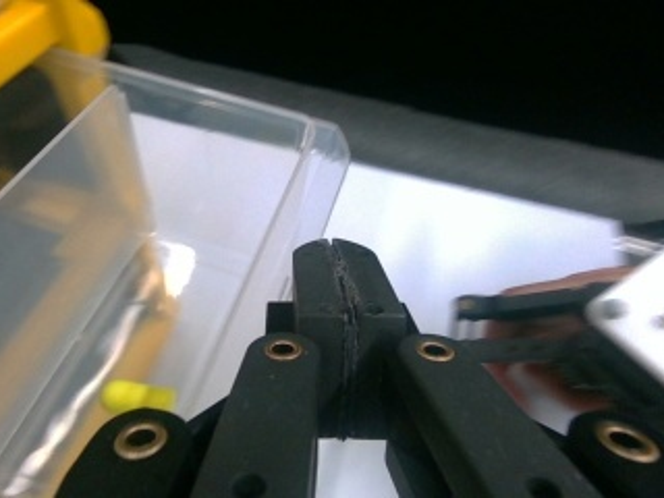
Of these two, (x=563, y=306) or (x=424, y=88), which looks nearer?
(x=563, y=306)

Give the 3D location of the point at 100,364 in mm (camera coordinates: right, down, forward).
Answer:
(-125, 62, 231)

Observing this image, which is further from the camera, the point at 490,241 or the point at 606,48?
the point at 606,48

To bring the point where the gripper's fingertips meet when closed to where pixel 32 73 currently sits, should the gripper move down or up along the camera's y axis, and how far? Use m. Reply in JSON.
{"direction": "up", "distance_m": 0.063}

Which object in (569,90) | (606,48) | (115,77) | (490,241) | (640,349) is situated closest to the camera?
(115,77)

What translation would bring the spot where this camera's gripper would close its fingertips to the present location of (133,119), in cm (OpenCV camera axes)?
(-6.7, -5.0, 3.3)

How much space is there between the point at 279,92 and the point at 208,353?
4.255 ft

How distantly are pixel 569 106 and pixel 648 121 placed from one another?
0.674ft

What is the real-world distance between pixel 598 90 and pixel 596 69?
0.210 feet

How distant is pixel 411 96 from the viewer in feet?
4.57

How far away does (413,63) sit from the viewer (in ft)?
4.30

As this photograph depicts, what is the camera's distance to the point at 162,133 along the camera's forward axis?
0.488ft

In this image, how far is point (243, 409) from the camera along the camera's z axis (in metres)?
0.06

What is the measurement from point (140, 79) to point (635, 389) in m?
0.20

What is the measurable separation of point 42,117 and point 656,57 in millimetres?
1435

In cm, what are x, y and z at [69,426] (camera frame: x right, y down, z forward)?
(-12.9, 8.7, 20.8)

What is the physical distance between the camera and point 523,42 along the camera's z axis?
1.22m

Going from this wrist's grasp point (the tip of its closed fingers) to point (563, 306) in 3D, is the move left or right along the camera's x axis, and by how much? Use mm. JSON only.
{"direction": "right", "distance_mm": 100}

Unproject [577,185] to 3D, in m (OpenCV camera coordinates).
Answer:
(0.700, -0.182, 1.356)

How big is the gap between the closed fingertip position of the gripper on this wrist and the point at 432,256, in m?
0.26

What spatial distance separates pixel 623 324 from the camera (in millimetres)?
157

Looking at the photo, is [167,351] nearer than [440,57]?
Yes

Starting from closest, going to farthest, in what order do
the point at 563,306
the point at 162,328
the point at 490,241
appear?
the point at 563,306, the point at 162,328, the point at 490,241

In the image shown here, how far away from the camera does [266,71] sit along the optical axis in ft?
4.61

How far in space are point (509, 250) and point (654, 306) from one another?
0.737 ft

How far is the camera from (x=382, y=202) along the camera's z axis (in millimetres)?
394

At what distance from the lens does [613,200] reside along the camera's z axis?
1338 mm
